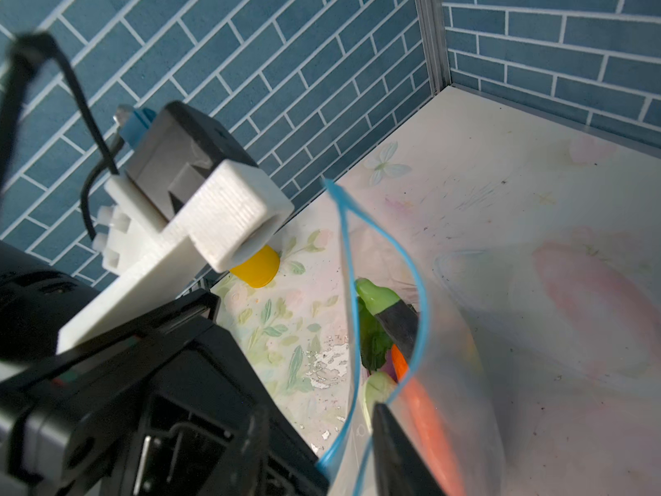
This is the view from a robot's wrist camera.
Along the camera's viewing axis, the spot at pixel (x=310, y=194) is 0.71 meters out.
From the camera's viewpoint, the closer of the spot at pixel (x=162, y=342) and the spot at pixel (x=181, y=34) is the spot at pixel (x=162, y=342).
Comparing the spot at pixel (x=168, y=424) and the spot at pixel (x=565, y=463), the smaller distance from the camera belongs to the spot at pixel (x=168, y=424).
The camera sees the spot at pixel (x=122, y=127) at a depth of 0.10 meters.
The z-distance from the camera to the spot at pixel (x=168, y=202) is 0.09 meters.
